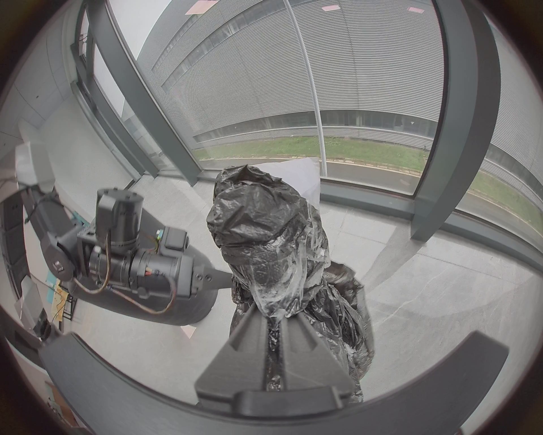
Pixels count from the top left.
checking depth order, the spot at column 199, row 202 or the spot at column 383, row 201 nearer the camera?
1) the spot at column 199, row 202 2) the spot at column 383, row 201
-> 2)
Let me know whether the spot at column 186, row 198 is farther from the camera than 200 centimetres.
1) No 2) Yes
-> 1)
What's the depth of the spot at column 374, row 204 in this frame?
1) 29 centimetres 2) 75 centimetres 3) 47 centimetres
-> 3)
Seen from the camera, which is farther off, the spot at column 208, row 340 or the spot at column 185, row 134?
1) the spot at column 208, row 340 2) the spot at column 185, row 134
-> 2)
what is distance of the spot at column 178, row 144 to the camera
1) 42 centimetres 2) 89 centimetres 3) 189 centimetres
-> 2)
what is distance between the spot at column 208, row 340 and the spot at column 186, row 198
1) 95 centimetres 2) 53 centimetres
-> 1)
Taking depth into account, what's the distance between the spot at column 185, row 134 and the spot at column 178, row 144?
1) 13 centimetres 2) 7 centimetres
-> 1)
